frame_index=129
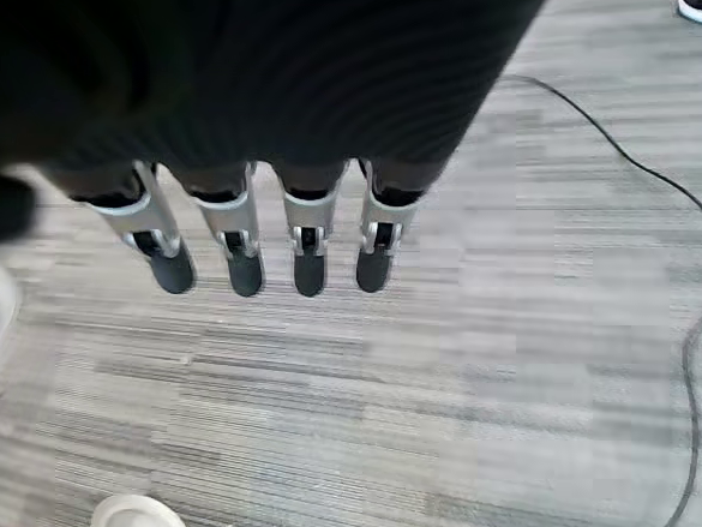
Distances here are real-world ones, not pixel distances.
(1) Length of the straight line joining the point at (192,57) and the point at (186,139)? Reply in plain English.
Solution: The estimated distance from the point at (186,139) to the point at (192,57) is 15 millimeters.
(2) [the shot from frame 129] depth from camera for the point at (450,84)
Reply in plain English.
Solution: Relative to the camera, the point at (450,84) sits at a depth of 66 millimeters.
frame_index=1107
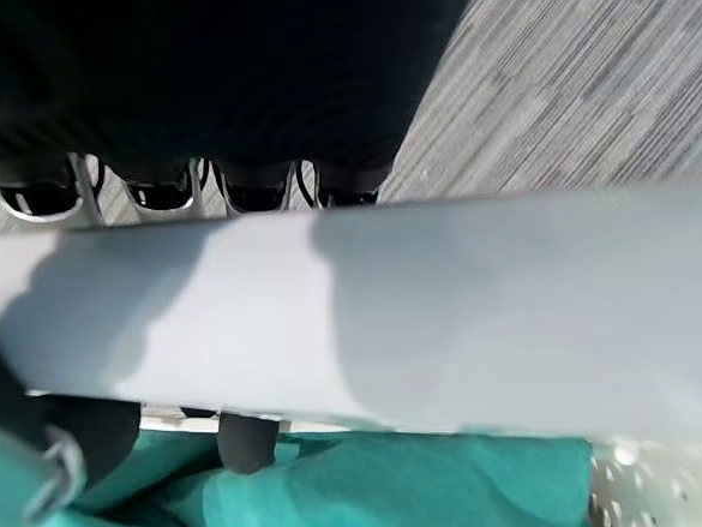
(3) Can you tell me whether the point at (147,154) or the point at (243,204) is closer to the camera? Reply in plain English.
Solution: For the point at (147,154) versus the point at (243,204), closer to the camera is the point at (147,154).
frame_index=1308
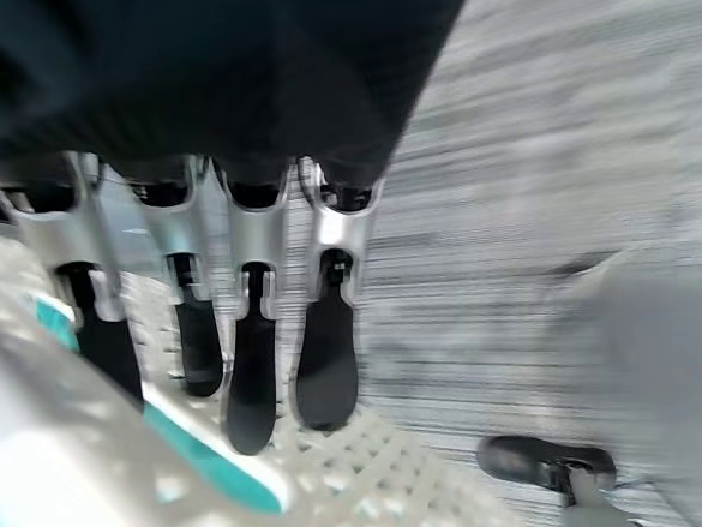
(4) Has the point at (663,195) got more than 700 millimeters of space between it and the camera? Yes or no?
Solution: no
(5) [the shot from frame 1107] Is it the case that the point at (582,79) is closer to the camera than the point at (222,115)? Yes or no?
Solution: no
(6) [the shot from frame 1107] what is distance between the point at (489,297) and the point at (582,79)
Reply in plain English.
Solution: As the crow flies, the point at (489,297) to the point at (582,79) is 680 millimeters.
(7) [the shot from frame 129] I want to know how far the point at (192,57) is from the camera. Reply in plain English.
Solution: The camera is separated from the point at (192,57) by 53 millimeters.
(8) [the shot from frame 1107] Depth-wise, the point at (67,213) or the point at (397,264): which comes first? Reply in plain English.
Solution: When the point at (67,213) and the point at (397,264) are compared by distance to the camera, the closer is the point at (397,264).
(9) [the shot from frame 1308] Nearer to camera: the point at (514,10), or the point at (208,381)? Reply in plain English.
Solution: Weighing the point at (514,10) against the point at (208,381) for camera distance, the nearer is the point at (208,381).
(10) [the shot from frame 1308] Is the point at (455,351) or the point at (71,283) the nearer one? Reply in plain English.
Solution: Between the point at (455,351) and the point at (71,283), the lens is nearest to the point at (71,283).
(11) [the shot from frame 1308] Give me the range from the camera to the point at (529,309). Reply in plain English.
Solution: From where the picture was taken, the point at (529,309) is about 589 millimeters away.
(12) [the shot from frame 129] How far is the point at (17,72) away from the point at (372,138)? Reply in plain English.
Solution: The distance separating the point at (17,72) and the point at (372,138) is roughly 51 millimeters.
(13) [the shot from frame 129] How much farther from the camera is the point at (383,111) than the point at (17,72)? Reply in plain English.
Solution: How much farther the point at (383,111) is than the point at (17,72) from the camera: 21 millimeters.
